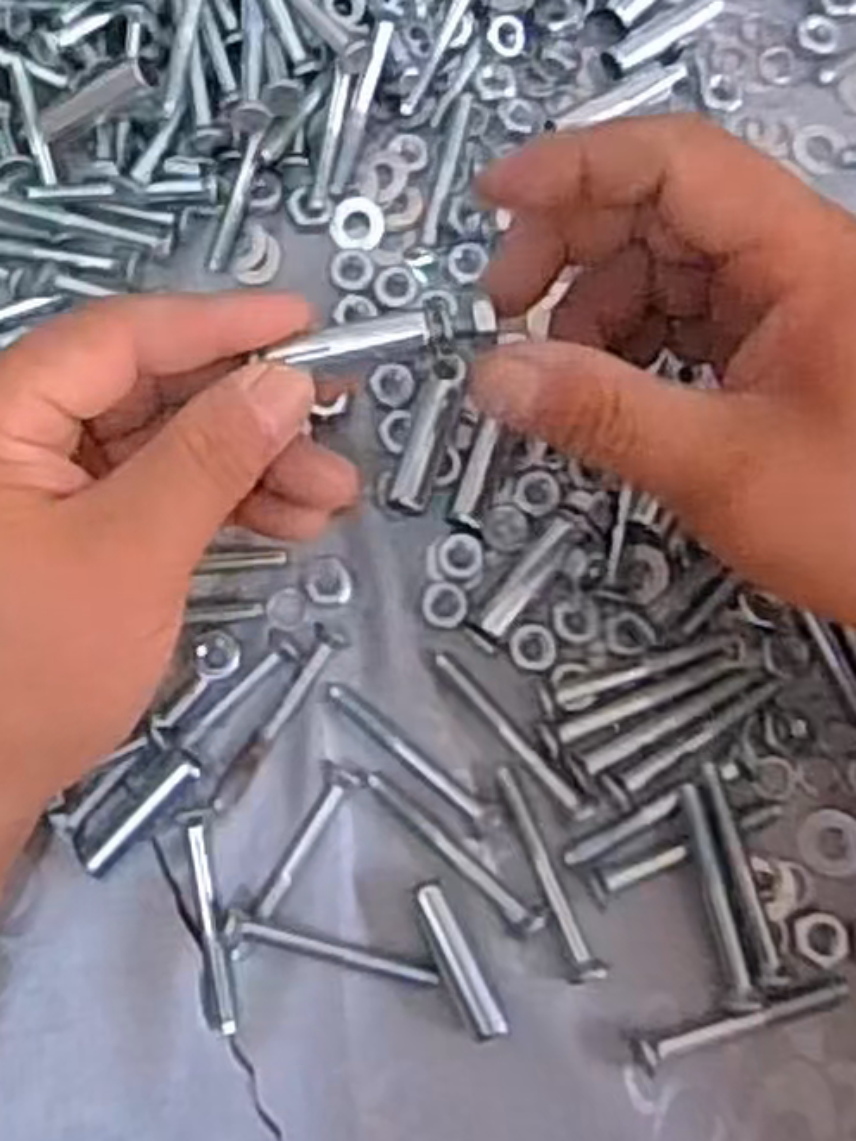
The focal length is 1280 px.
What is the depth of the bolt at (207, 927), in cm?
33.1
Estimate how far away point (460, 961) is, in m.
0.323
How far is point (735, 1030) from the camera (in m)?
0.316
